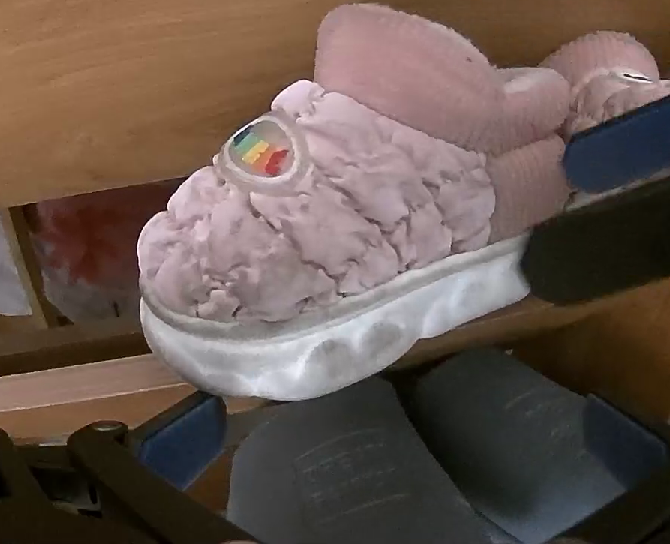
Prompt: distance from camera to the point at column 107, row 54, in mm? Roughly is fine.
Response: 161 mm

Prompt: Nearer to camera: the point at column 8, row 94, or the point at column 530, row 35?
Response: the point at column 8, row 94

Prompt: Which is at a greater distance from the camera, the point at column 296, row 52 or the point at column 276, row 165?
Response: the point at column 296, row 52

Prompt: What depth would a depth sensor at the camera report for the point at column 85, row 473, in mm? Roughly is fine.
Response: 82 mm

Prompt: Tell me the distance between the camera and the point at column 319, row 97. Give it in mm. Roughly is fine.
Response: 155 mm

